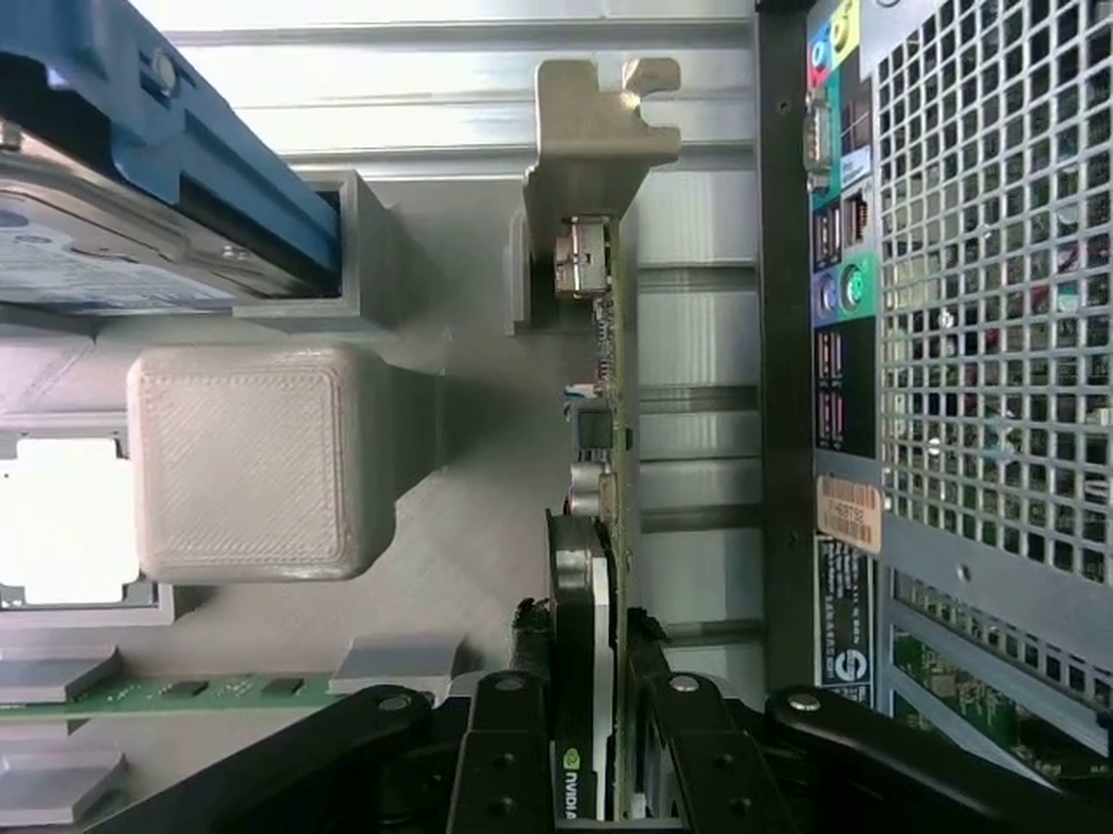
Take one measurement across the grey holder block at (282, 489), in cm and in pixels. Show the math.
True size ≈ 2.8 cm
Endpoints: (280, 344), (284, 581)
Apparent size = √((284 − 280)² + (581 − 344)²) = 237 px
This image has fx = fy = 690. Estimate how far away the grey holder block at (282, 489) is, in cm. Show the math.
Distance = focal length × true size / apparent size = 690 × 2.8 / 237 = 8.2 cm
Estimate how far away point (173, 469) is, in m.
0.08
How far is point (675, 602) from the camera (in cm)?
23.2
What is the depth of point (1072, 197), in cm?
11.1
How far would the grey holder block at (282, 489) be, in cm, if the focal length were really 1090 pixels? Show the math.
Distance = focal length × true size / apparent size = 1090 × 2.8 / 237 = 12.9 cm
